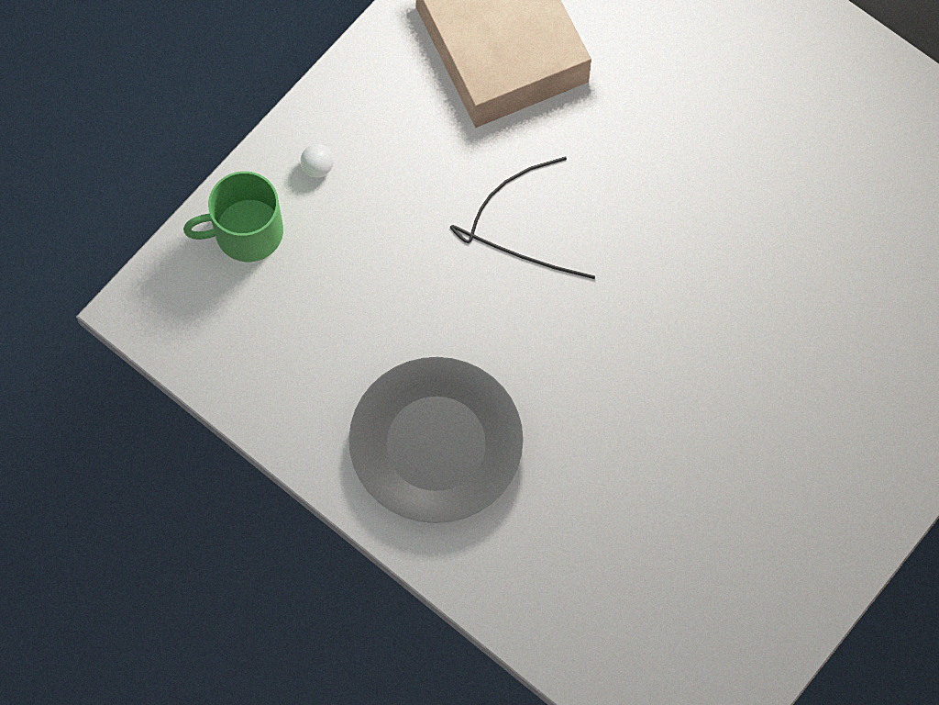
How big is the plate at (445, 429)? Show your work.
Physical size ≈ 21.0 cm
Edge pixels: (376, 499), (495, 380)
Apparent size = √((495 − 376)² + (499 − 380)²) = 168 px
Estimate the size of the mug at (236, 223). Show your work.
Physical size ≈ 10.6 cm
Edge pixels: (223, 251), (260, 175)
Apparent size = √((260 − 223)² + (251 − 175)²) = 85 px
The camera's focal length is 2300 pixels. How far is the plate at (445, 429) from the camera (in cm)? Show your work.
Distance = focal length × physical size / apparent size = 2300 × 21.0 / 168 = 287.5 cm
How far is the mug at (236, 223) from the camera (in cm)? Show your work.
Distance = focal length × physical size / apparent size = 2300 × 10.6 / 85 = 286.8 cm
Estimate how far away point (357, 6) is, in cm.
381.9
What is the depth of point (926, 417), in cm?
284.6
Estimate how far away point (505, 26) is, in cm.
295.3
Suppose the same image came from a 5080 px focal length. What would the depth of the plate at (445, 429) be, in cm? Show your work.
Distance = focal length × physical size / apparent size = 5080 × 21.0 / 168 = 635.0 cm
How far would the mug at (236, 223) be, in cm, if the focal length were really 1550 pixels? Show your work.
Distance = focal length × physical size / apparent size = 1550 × 10.6 / 85 = 193.3 cm
